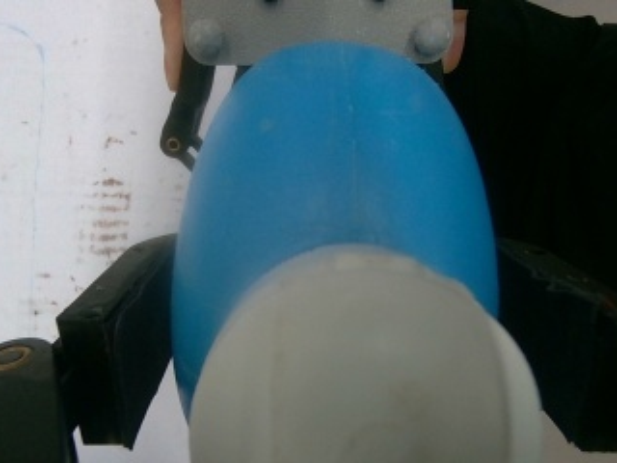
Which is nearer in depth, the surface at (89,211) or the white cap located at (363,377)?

white cap located at (363,377)

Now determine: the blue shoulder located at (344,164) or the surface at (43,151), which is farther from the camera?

surface at (43,151)

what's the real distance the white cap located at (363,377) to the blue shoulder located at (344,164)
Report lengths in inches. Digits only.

1.4

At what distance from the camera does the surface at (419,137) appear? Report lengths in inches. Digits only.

3.1

